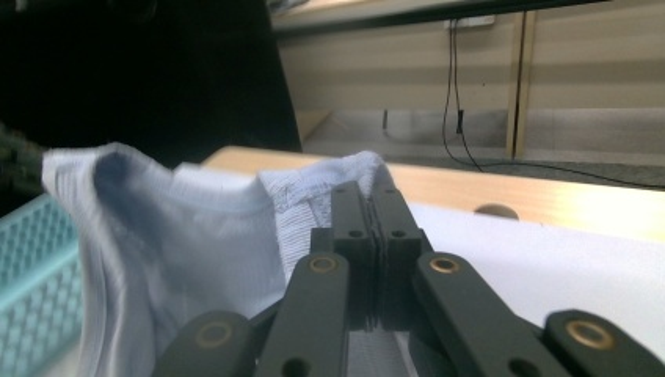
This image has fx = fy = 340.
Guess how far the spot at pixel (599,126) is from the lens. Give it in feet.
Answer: Approximately 5 feet.
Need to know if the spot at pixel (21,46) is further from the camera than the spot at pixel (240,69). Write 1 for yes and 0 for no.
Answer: 0
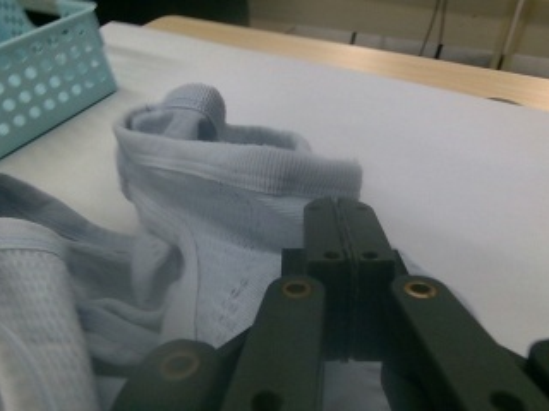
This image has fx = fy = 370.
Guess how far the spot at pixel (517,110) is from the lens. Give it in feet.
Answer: Approximately 1 foot.
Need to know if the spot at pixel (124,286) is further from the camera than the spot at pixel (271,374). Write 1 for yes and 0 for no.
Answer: 1
